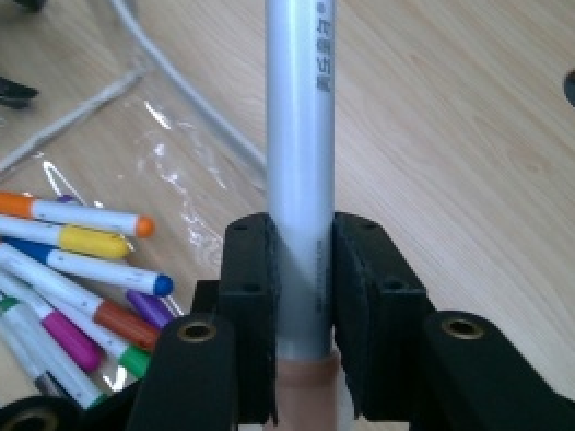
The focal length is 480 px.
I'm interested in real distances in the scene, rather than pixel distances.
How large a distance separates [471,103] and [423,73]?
0.156 ft

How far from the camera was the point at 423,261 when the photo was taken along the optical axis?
359 millimetres

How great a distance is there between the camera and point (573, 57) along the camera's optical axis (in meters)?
0.431

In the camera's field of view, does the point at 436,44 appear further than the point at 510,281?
Yes

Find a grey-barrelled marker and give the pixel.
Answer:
(300,162)

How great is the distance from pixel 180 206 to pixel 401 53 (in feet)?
0.757

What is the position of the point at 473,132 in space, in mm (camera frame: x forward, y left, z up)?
(398, -151, 68)

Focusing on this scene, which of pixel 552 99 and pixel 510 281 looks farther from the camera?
pixel 552 99

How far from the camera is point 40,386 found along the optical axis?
0.294 meters

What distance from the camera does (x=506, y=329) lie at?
0.349 meters

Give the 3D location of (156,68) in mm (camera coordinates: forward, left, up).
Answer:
(390, 109, 122)

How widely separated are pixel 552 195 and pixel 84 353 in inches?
14.38

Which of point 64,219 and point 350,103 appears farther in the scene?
point 350,103

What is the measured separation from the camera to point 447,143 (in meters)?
0.393

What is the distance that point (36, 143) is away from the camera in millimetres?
352

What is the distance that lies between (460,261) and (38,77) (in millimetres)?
365

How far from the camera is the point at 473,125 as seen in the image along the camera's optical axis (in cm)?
40.0

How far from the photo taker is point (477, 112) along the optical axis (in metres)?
0.404
